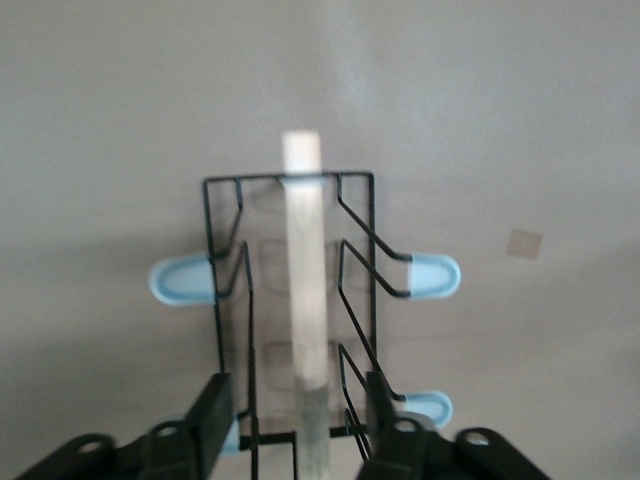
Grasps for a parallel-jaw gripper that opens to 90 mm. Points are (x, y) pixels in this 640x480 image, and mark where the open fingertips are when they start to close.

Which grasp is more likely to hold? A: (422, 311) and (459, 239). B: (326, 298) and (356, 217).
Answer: A

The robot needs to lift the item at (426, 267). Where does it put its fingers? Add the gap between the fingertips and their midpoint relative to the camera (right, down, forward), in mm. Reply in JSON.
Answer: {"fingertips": [[378, 318], [411, 224]], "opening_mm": 83, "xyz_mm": [60, 23, 323]}

